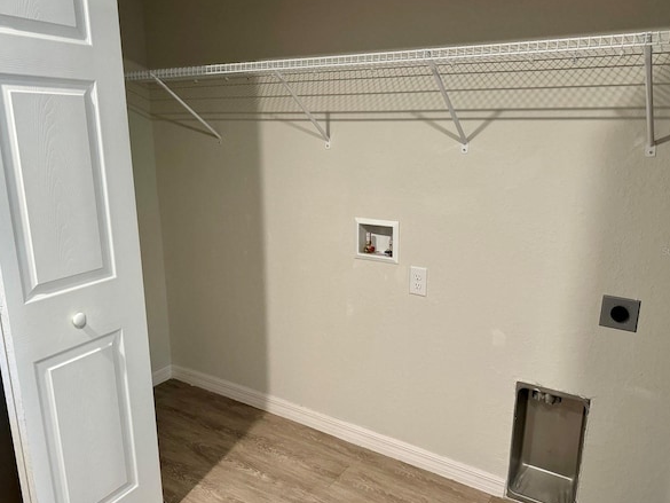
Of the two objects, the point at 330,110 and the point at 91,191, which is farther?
the point at 330,110

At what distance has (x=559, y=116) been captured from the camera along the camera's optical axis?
5.69ft

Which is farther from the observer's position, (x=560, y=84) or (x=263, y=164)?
(x=263, y=164)

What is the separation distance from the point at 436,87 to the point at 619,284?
93cm

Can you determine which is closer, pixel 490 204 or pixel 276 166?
pixel 490 204

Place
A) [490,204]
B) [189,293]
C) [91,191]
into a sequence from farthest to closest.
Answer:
[189,293] > [490,204] > [91,191]

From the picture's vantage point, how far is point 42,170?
1.47m

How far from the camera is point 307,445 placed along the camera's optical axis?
2.47m

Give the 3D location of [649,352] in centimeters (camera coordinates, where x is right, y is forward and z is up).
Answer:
(104, 172, -33)

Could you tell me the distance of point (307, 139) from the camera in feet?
7.51

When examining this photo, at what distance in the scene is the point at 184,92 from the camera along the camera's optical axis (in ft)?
8.63

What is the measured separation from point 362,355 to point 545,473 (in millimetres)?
886

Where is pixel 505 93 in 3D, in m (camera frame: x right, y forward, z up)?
(0.59, 1.82, 0.55)

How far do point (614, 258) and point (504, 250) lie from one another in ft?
1.17

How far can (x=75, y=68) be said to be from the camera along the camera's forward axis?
59.8 inches

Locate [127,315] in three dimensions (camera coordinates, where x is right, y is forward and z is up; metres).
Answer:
(-0.70, 1.78, -0.22)

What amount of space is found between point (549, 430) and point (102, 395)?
1.68 metres

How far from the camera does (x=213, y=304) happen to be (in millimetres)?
2841

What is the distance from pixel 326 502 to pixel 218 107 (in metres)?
1.83

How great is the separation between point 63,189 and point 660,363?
1.94m

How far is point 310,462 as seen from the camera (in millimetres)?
2348

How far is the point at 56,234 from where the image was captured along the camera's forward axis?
153 centimetres

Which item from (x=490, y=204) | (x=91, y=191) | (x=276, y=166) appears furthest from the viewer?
(x=276, y=166)
